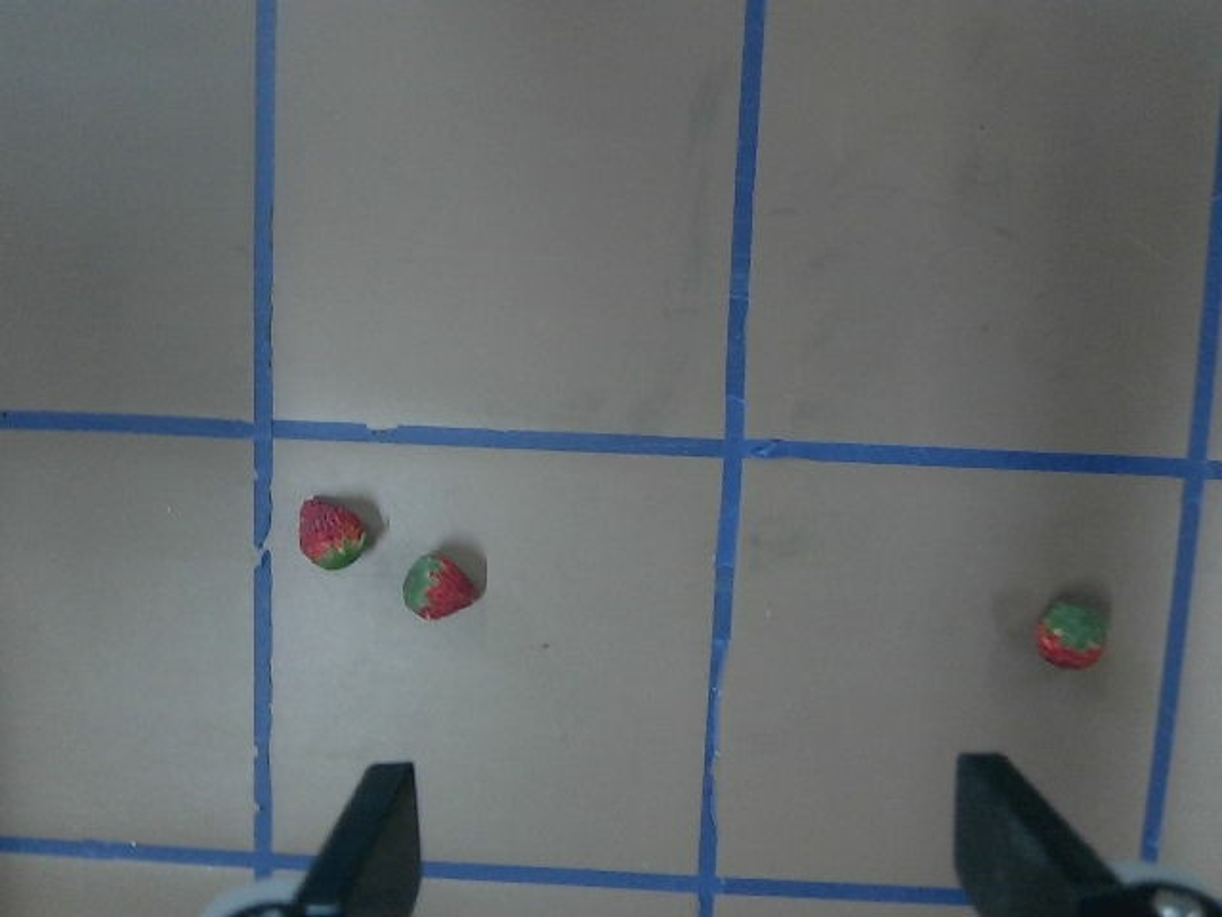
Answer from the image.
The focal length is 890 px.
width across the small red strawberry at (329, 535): 3.3 centimetres
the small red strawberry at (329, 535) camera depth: 44.1 centimetres
